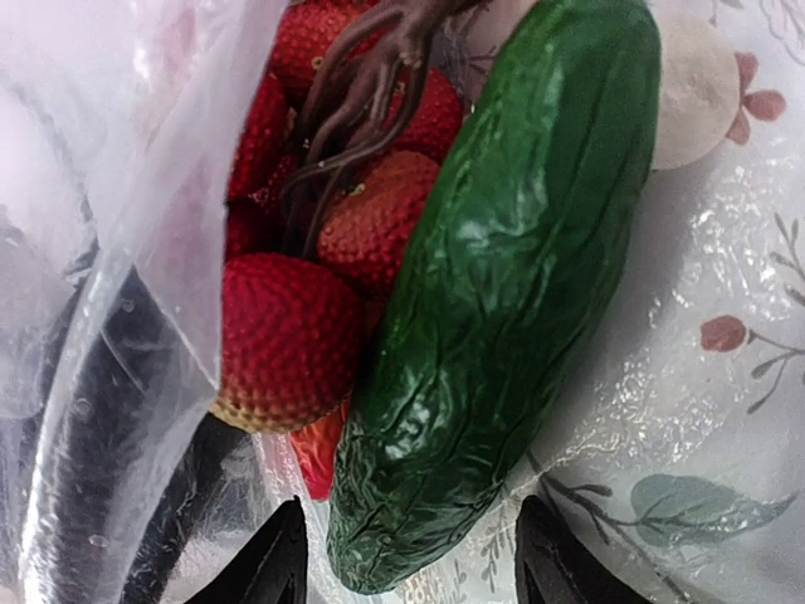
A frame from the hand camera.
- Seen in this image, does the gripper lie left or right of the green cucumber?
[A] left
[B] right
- A
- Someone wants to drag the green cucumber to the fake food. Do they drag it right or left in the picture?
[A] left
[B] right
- A
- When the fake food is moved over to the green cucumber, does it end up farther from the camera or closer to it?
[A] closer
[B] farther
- A
